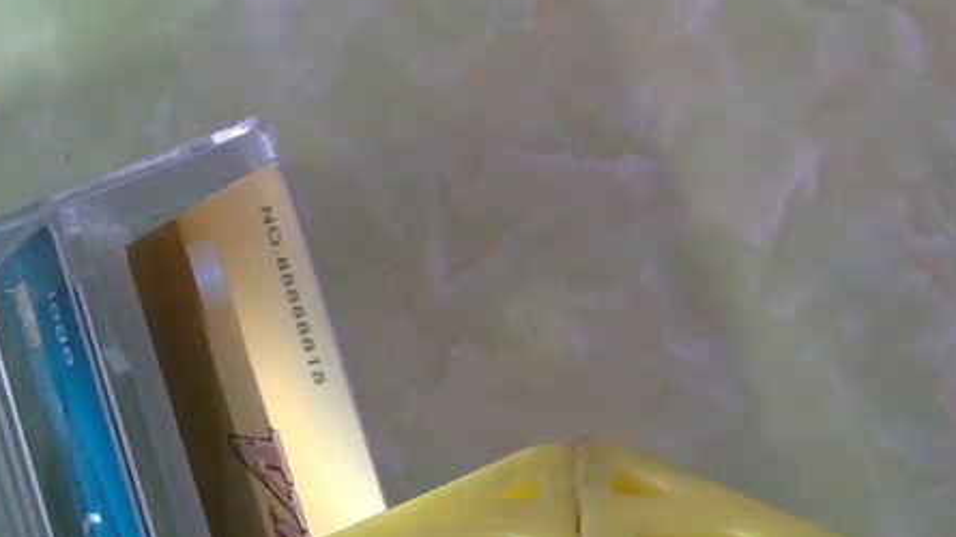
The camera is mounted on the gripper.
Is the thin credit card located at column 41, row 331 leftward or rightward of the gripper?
Left, I think.
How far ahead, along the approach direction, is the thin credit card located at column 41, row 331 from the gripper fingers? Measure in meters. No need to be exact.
Close to 0.04 m.
